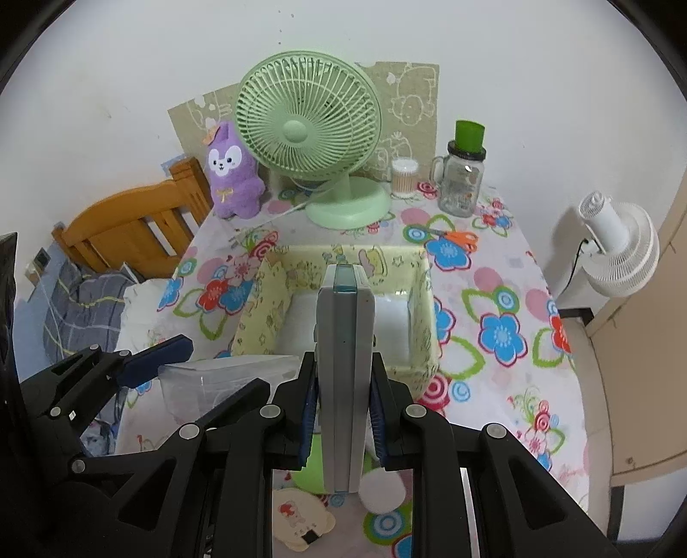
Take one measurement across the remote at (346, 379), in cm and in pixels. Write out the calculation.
Actual size: about 1.9 cm
Opposite edges: (318, 378), (370, 380)
Apparent size = sqrt((370 - 318)^2 + (380 - 378)^2) = 52 px
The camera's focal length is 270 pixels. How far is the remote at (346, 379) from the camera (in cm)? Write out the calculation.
Depth = focal length * actual size / apparent size = 270 * 1.9 / 52 = 9.9 cm
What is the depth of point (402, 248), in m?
0.30
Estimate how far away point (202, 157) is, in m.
0.53
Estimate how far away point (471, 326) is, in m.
0.33
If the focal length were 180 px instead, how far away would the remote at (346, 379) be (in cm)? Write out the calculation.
Depth = focal length * actual size / apparent size = 180 * 1.9 / 52 = 6.6 cm
